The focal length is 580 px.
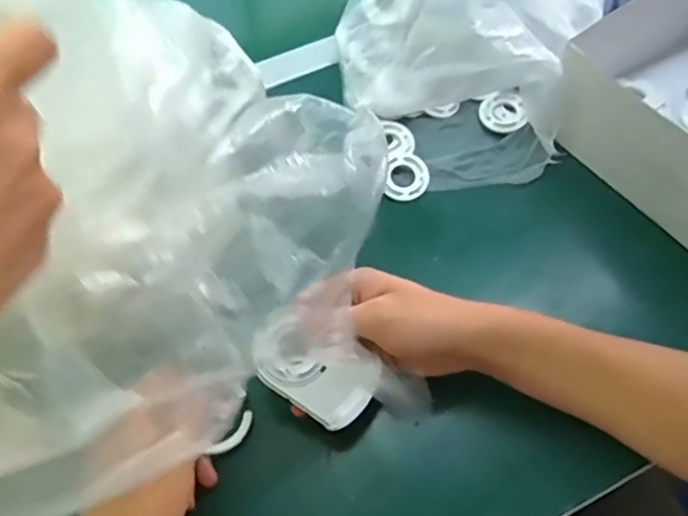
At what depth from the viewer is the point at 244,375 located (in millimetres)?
301

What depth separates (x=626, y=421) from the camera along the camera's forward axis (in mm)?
352

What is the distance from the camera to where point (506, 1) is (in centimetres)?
47.0

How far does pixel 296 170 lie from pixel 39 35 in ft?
0.679

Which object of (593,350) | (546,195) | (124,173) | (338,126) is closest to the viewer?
(124,173)

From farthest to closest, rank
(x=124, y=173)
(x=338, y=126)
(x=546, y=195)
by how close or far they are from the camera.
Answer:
(x=546, y=195), (x=338, y=126), (x=124, y=173)

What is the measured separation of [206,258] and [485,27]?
0.291 meters

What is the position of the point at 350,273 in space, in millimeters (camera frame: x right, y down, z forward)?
(5, 10, 392)

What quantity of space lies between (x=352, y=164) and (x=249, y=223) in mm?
90

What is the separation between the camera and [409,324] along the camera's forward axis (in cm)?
35.7

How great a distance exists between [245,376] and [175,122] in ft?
0.563

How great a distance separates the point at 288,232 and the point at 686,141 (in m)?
0.287

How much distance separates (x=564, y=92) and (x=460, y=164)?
101 mm

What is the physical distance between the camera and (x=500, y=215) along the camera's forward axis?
0.568 metres

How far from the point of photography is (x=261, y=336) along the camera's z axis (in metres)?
0.377

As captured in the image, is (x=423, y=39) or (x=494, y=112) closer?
(x=423, y=39)

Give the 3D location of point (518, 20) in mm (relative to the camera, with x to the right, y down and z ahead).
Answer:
(141, -192, 468)

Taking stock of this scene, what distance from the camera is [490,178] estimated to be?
496 mm

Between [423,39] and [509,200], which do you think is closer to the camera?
[423,39]

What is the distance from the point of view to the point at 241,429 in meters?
0.391

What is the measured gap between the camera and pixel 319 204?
1.167ft

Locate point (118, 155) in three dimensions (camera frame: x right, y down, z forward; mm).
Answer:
(-122, -55, 313)
